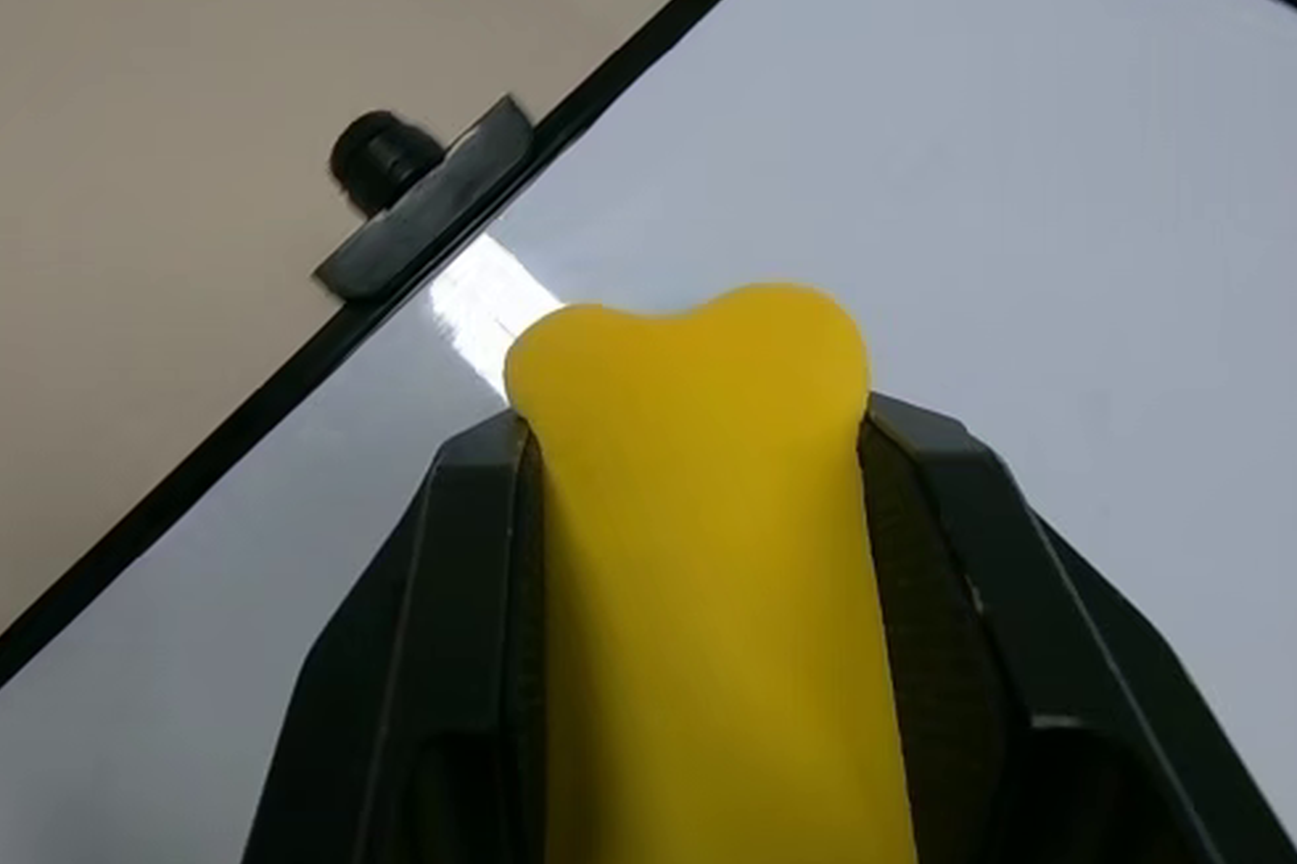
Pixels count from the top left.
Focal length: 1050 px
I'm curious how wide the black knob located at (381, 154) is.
1.2 centimetres.

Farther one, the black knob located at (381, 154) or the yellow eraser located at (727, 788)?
The black knob.

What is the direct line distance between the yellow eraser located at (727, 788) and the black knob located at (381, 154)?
8.3 centimetres.

